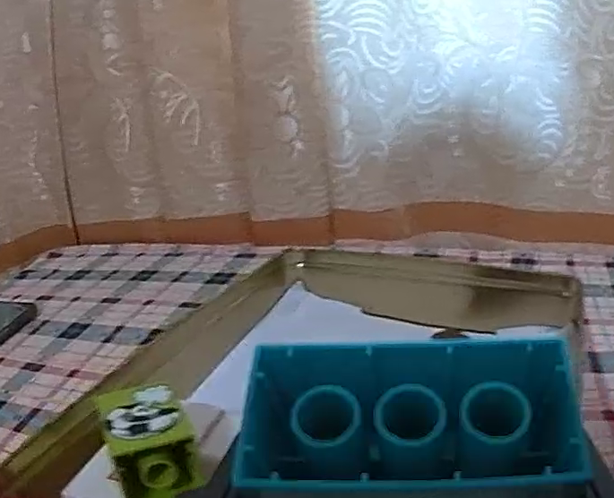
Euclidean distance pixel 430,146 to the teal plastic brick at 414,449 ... 43 cm.
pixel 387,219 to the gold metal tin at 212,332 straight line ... 24 cm.
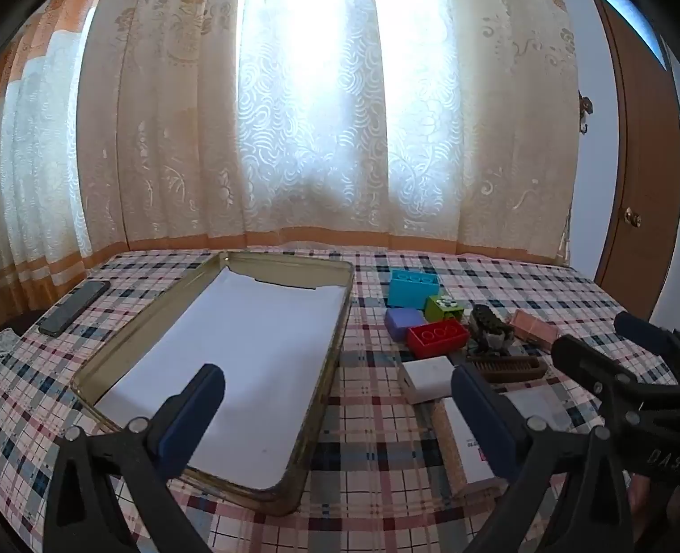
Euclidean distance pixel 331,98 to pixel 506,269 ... 47 cm.
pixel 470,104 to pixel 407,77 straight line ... 14 cm.
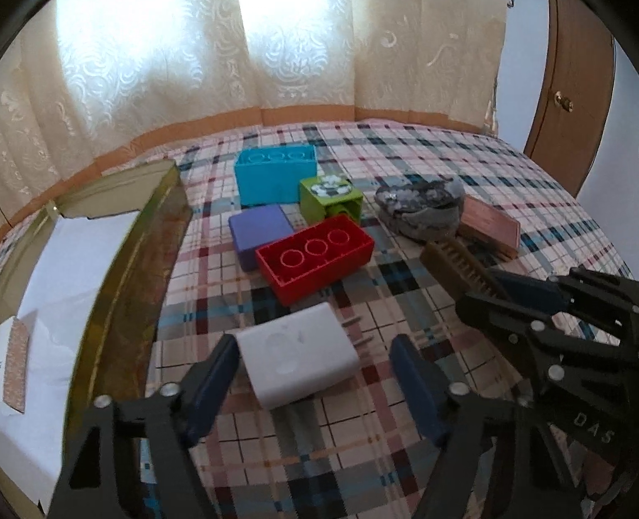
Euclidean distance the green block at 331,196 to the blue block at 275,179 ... 5 cm.
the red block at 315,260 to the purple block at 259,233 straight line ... 4 cm.
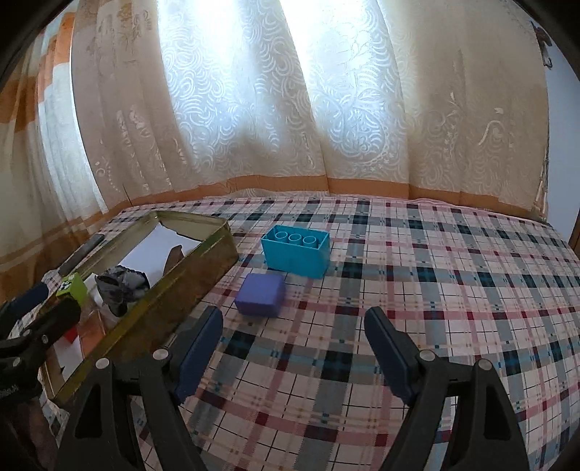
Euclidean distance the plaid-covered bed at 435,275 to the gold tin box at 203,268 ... 25 cm.
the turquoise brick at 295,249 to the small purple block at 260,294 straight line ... 5 cm.
